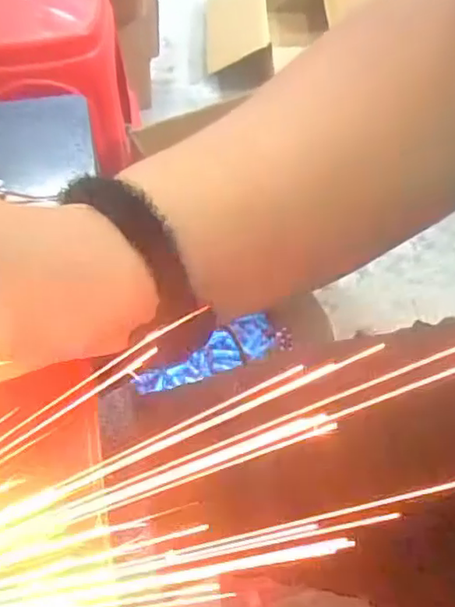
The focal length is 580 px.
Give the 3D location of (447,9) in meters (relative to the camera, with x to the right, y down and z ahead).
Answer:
(0.085, -0.115, 0.267)

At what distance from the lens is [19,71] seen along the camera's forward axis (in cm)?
95.5

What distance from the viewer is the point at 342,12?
5.698 feet

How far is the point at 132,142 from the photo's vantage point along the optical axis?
112.6 centimetres

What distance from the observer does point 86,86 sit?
1.03 meters

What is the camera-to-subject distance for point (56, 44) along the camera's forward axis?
93.9 cm

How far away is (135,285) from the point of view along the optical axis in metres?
0.18

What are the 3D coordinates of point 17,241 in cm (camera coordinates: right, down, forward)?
(-5.9, -1.7, 15.9)

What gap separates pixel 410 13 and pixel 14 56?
2.738ft

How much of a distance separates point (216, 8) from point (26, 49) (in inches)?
28.32

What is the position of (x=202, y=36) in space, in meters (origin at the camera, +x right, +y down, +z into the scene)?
(-0.077, -0.642, 1.524)

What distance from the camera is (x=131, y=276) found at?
0.599 ft

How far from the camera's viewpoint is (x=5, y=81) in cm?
96.0

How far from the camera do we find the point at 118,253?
0.592ft

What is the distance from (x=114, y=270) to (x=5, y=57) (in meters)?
0.91

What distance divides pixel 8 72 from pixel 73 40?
117 millimetres
